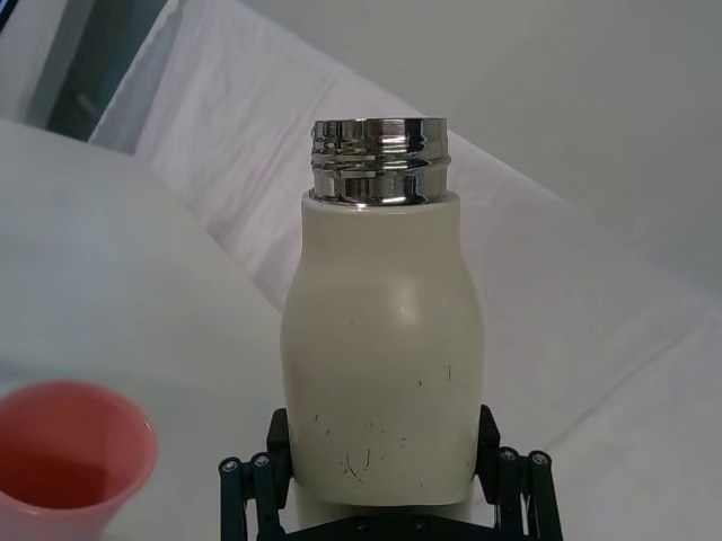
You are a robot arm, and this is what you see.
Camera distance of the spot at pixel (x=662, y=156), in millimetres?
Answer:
631
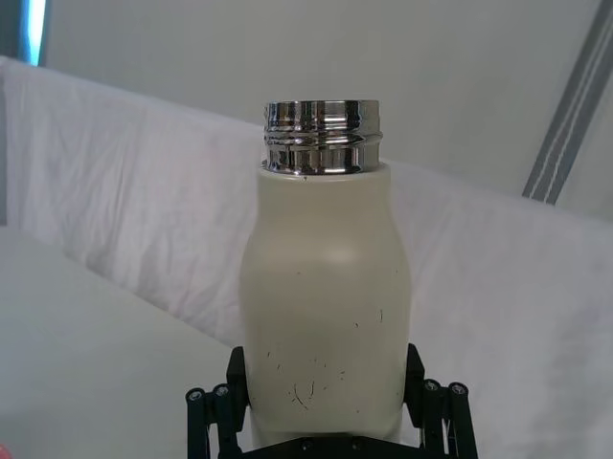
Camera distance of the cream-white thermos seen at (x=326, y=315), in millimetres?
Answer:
120
